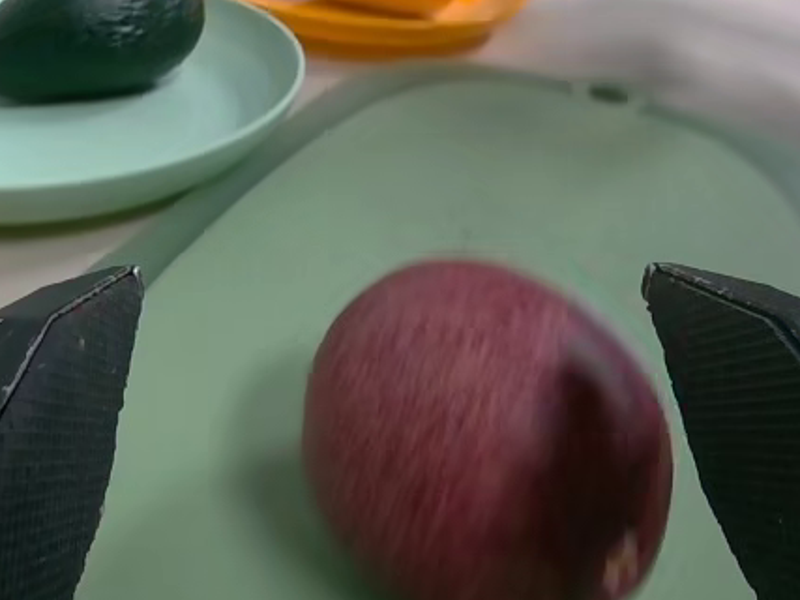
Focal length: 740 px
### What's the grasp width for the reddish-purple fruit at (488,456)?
Something like 58 mm.

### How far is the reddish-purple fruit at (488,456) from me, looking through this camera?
97 mm or so.

